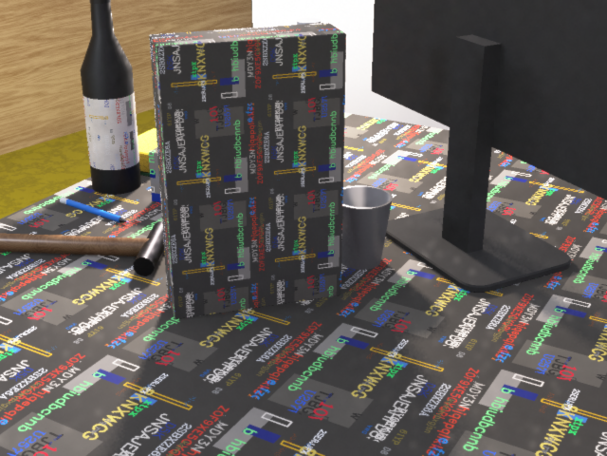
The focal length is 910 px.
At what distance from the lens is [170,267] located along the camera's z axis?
1036 millimetres

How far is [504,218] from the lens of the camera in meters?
1.28

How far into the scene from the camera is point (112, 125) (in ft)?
4.42

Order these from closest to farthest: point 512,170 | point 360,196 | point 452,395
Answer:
1. point 452,395
2. point 360,196
3. point 512,170

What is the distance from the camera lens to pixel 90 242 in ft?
3.89

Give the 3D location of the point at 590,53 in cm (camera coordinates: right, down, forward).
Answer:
(30.1, -18.3, 96.4)

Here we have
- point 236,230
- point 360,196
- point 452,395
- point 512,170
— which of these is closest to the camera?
point 452,395

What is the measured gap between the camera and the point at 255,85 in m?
0.96

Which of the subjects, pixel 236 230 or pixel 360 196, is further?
pixel 360 196

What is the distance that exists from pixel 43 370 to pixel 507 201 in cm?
73.5

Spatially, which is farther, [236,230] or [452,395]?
[236,230]

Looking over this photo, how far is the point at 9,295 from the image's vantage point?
1100 millimetres

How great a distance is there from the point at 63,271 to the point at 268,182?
32.3 centimetres

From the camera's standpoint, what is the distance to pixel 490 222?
1.27 m

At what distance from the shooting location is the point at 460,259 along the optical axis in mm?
1168

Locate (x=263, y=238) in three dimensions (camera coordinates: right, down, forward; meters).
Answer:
(-0.046, 0.012, 1.040)

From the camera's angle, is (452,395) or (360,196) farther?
(360,196)

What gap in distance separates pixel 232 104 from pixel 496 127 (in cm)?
35.0

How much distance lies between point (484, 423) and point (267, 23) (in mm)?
1105

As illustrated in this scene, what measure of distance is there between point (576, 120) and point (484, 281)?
0.23 meters

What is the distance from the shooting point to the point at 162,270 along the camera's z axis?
1162 millimetres

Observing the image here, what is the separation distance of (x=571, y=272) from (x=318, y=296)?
329 millimetres

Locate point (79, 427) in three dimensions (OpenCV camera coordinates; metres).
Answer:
(-0.214, 0.190, 0.866)
